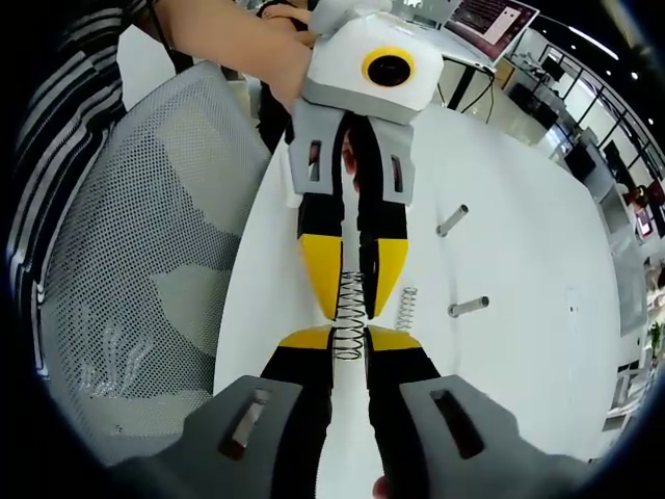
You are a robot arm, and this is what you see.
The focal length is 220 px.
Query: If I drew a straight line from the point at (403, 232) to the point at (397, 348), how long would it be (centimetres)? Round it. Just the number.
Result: 7
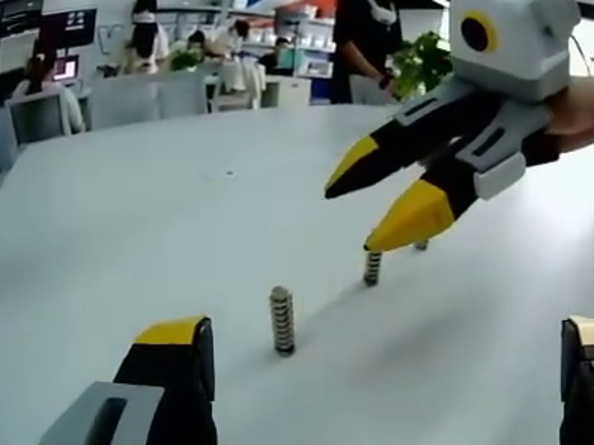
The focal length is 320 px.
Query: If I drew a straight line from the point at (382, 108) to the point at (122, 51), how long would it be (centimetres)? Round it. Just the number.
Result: 195
